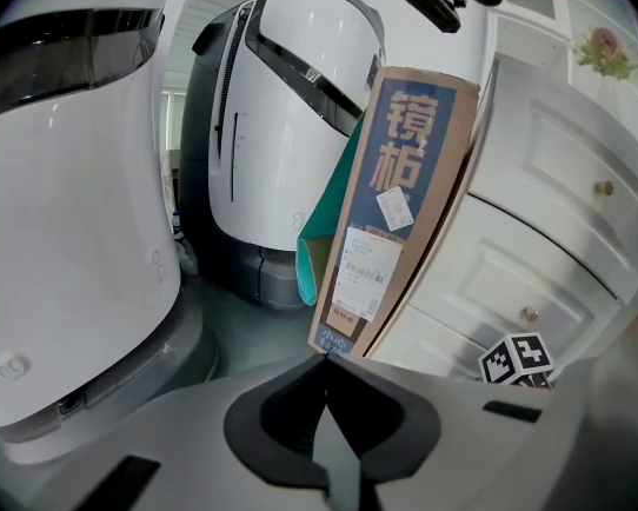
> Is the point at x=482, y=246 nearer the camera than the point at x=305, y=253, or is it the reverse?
point at x=482, y=246
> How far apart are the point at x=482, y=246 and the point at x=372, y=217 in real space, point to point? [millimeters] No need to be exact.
180
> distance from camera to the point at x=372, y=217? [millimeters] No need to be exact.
286
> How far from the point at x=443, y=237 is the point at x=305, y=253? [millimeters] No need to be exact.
281
